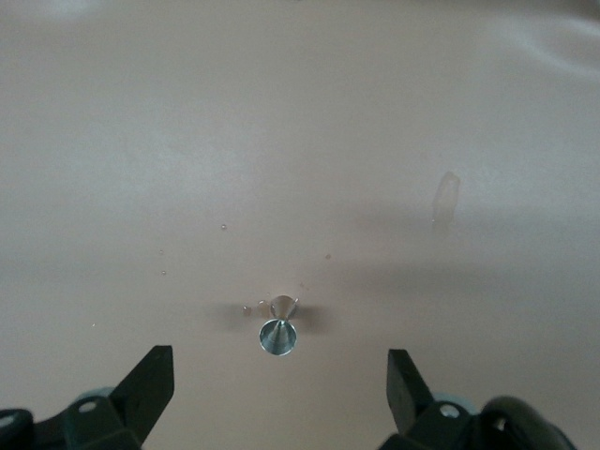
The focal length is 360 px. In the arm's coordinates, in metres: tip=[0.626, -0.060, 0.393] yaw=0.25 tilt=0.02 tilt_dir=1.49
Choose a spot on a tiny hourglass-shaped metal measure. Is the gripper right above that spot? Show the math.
Tiny hourglass-shaped metal measure: pixel (277, 337)
Where the gripper would land: (294, 252)
Offset right in the image ≈ -0.023 m
Offset up in the image ≈ -0.097 m
Image right, in the arm's axes = (cos(yaw), sin(yaw)) = (cos(0.25), sin(0.25)) = (0.969, 0.247)
Image up, in the arm's axes = (-sin(yaw), cos(yaw)) = (-0.247, 0.969)
Move = offset right × image right + offset up × image up = -0.023 × (0.969, 0.247) + (-0.097) × (-0.247, 0.969) = (0.002, -0.100) m
Target = tip + move = (0.626, -0.060) + (0.002, -0.100) = (0.628, -0.160) m
Distance to move = √(0.002² + (-0.100)²) = 0.100 m
Lined up (within 0.02 m)? 0.100 ≥ 0.02, so no
